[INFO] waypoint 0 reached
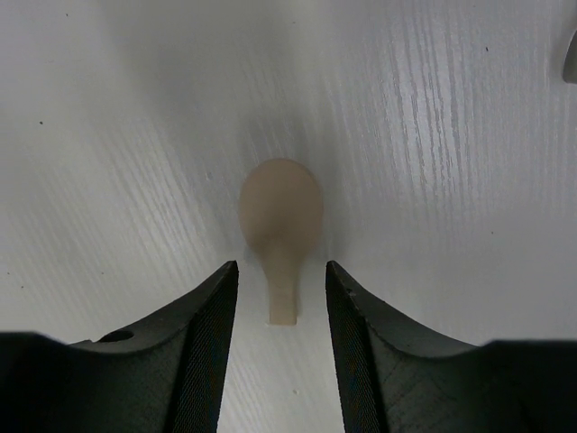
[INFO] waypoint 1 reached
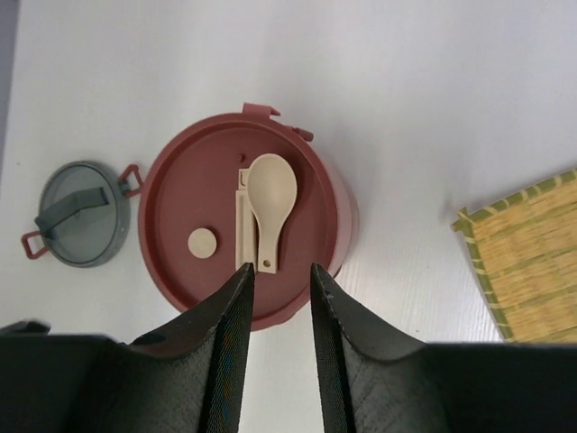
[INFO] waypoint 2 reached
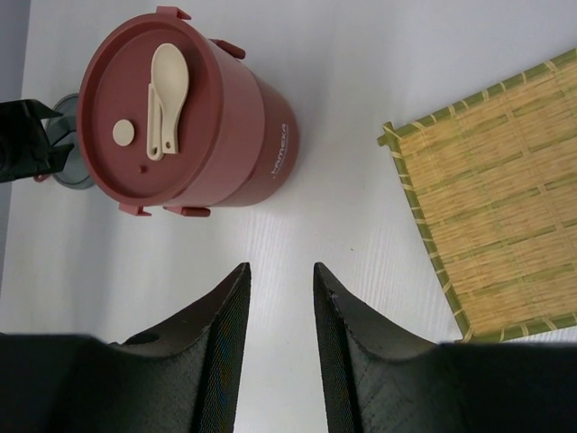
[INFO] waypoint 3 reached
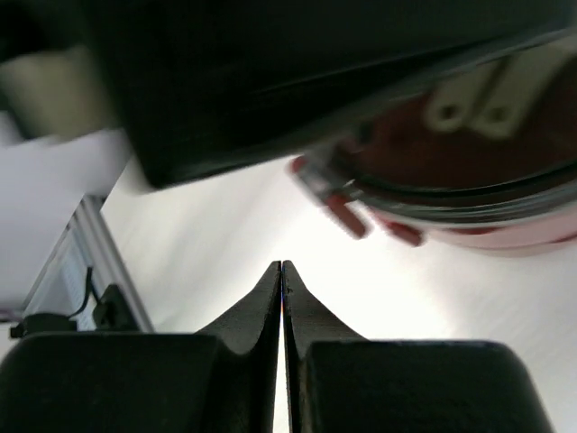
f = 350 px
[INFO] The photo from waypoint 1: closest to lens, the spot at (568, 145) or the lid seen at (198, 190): lid seen at (198, 190)
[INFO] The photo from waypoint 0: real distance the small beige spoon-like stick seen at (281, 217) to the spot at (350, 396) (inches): 3.0
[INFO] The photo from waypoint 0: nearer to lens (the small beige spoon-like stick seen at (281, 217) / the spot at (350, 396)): spot at (350, 396)
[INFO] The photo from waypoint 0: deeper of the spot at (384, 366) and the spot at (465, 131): spot at (465, 131)
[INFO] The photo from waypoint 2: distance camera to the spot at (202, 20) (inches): 17.5
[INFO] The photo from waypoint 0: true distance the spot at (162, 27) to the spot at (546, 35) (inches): 5.2
